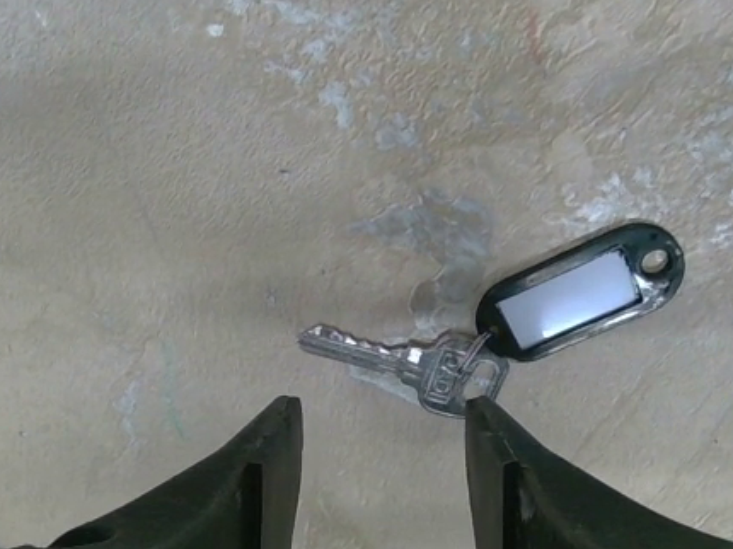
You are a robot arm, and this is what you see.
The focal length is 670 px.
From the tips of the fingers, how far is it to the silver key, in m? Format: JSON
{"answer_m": 0.027}
